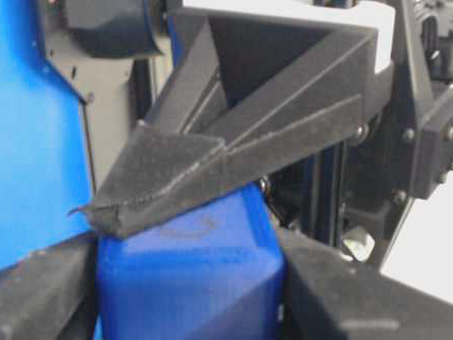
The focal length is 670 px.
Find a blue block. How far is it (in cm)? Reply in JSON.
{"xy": [188, 316], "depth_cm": 12.7}
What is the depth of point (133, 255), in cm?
12.5
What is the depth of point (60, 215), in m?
0.615
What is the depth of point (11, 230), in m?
0.548
